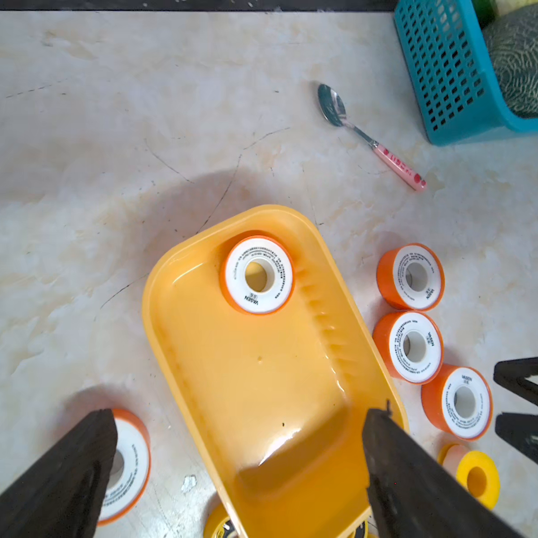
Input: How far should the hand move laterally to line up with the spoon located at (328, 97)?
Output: 111 mm right
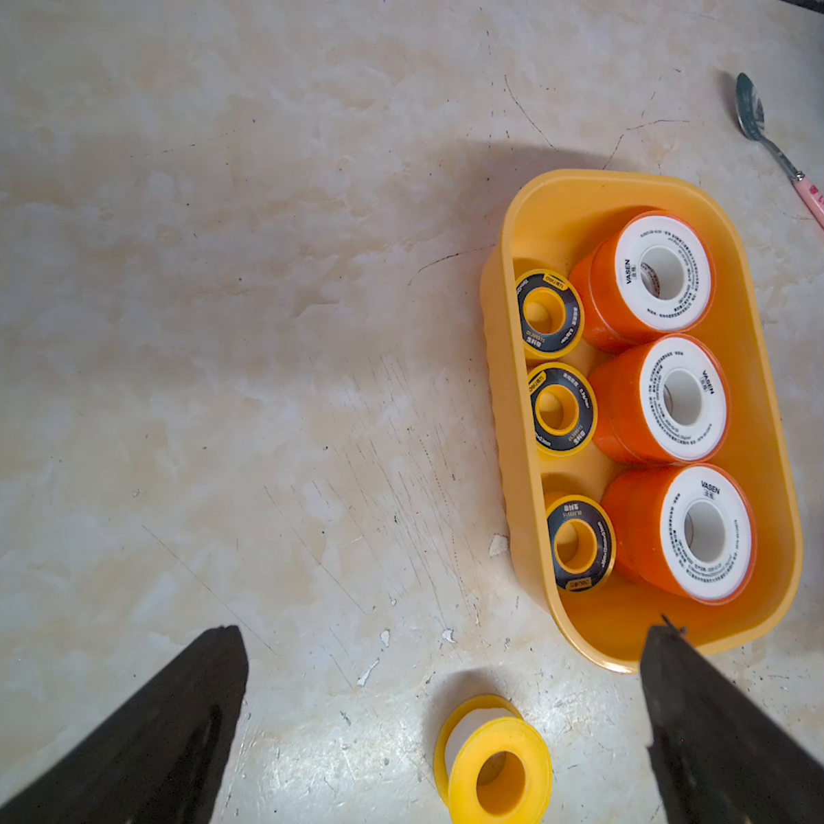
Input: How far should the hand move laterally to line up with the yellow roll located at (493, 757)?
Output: 33 mm right
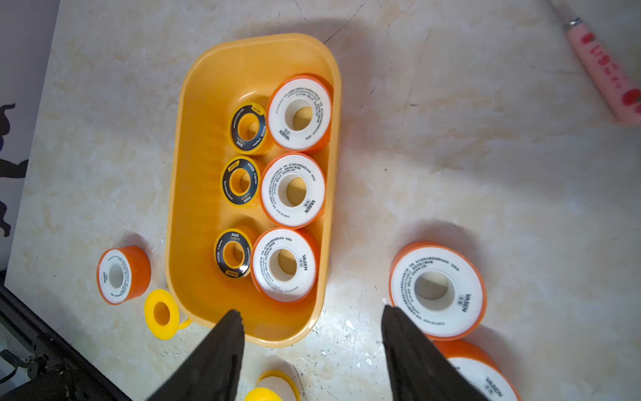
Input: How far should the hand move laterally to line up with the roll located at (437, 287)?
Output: 112 mm right
